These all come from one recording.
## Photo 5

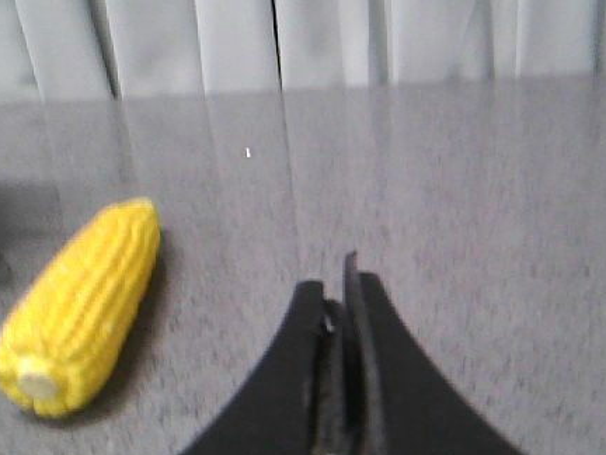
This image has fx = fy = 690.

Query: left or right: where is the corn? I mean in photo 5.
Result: left
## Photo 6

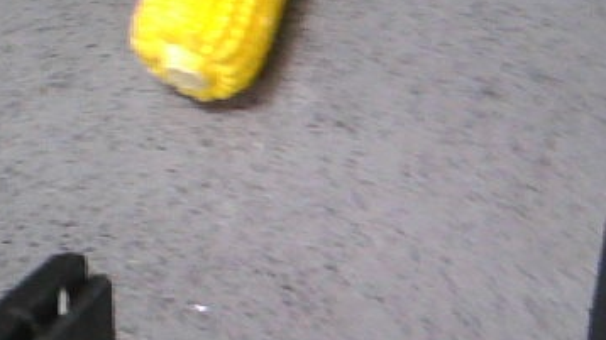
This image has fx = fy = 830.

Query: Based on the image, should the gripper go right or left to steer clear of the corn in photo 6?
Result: right
